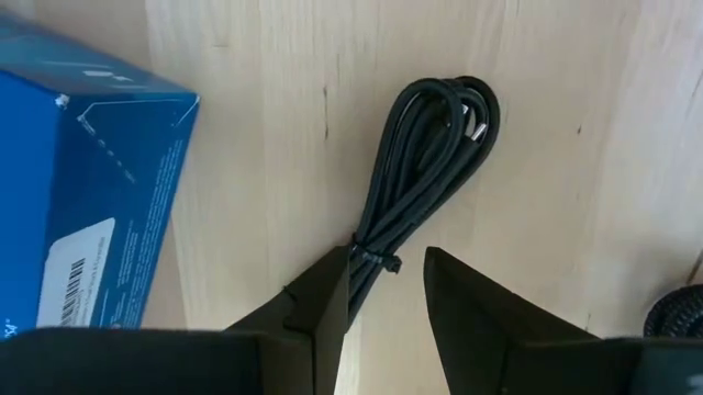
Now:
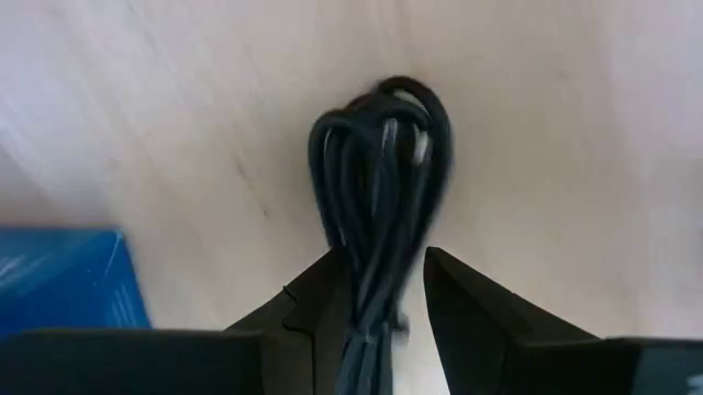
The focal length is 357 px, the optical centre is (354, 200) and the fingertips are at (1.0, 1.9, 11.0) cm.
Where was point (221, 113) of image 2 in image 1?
[335, 41]
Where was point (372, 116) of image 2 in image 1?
[457, 95]
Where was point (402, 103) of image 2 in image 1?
[472, 97]
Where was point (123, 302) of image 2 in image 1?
[175, 153]
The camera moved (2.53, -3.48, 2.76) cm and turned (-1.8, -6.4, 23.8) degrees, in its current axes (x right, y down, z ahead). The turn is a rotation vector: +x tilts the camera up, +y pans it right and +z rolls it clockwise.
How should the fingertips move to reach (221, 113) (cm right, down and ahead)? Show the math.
Match in image 1: (335, 41)
Lens distortion: small
Corrected for the turn = (335, 41) rotated by (1.8, 6.4, -23.8) degrees = (309, 43)
Parallax in x = 309 - 221 = 88 px
Pixels from centre = 309 - 354 = -45 px
Depth = (focal length × move right - pixels from centre × move ahead) / parallax = (357 × 2.53 - (-45) × 2.76) / 88 = (903.21 - (-124.2)) / 88 = 1027.41 / 88 = 11.7 cm
Right of the camera = (x - centre x) × depth / focal length = (221 - 354) × 11.7 / 357 = -4.4 cm
Down from the camera = (y - centre y) × depth / focal length = (113 - 200) × 11.7 / 357 = -2.9 cm
From the fingertips = (right, down, depth) - fingertips = (-4.4, -2.9, 11.7) - (1.0, 1.9, 11.0) = (-5.4, -4.8, 0.7) cm
Would the fingertips close on that exact spot? no
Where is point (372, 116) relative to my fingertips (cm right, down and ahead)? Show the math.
Match in image 1: (457, 95)
Lens distortion: small
Corrected for the turn = (457, 95) rotated by (1.8, 6.4, -23.8) degrees = (445, 37)
Parallax in y = 37 - 116 = -79 px
Pixels from centre = 37 - 200 = -163 px
Depth = (focal length × move down - pixels from centre × move ahead) / parallax = (357 × (-3.48) - (-163) × 2.76) / (-79) = (-1242.36 - (-449.88)) / (-79) = -792.48 / (-79) = 10.0 cm
Right of the camera = (x - centre x) × depth / focal length = (372 - 354) × 10.0 / 357 = 0.5 cm
Down from the camera = (y - centre y) × depth / focal length = (116 - 200) × 10.0 / 357 = -2.4 cm
From the fingertips = (right, down, depth) - fingertips = (0.5, -2.4, 10.0) - (1.0, 1.9, 11.0) = (-0.5, -4.3, -1.0) cm
Would the fingertips close on that exact spot? no
